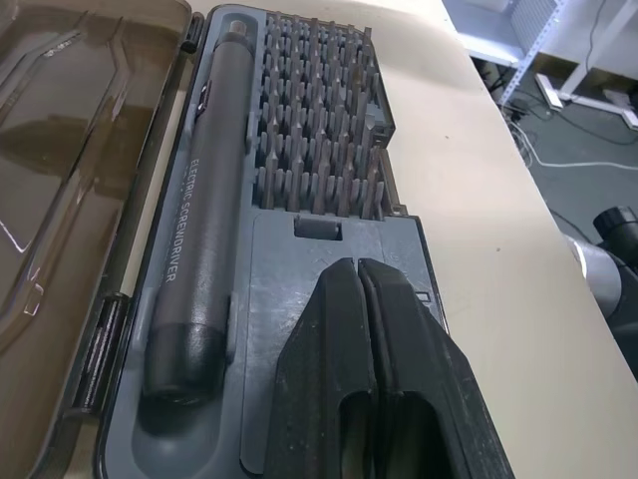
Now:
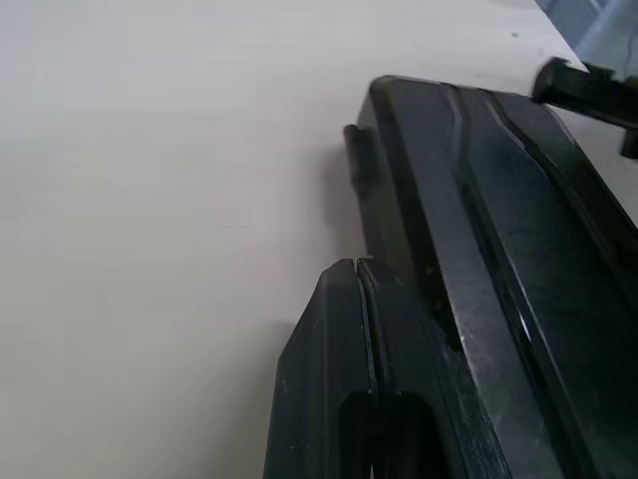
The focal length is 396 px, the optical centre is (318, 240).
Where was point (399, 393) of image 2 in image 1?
on the gripper
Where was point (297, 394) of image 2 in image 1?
on the gripper
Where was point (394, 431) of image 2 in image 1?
on the gripper
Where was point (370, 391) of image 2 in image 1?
on the gripper
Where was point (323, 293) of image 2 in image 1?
on the gripper
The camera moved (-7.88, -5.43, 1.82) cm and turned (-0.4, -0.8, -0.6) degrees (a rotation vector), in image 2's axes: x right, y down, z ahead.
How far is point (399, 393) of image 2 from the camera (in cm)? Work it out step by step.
Match in image 1: it moves with the camera, so can't triangulate
Depth by eye ≈ 5.7 cm
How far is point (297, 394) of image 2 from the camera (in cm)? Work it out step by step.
Match in image 1: it moves with the camera, so can't triangulate
Depth by eye ≈ 5.9 cm
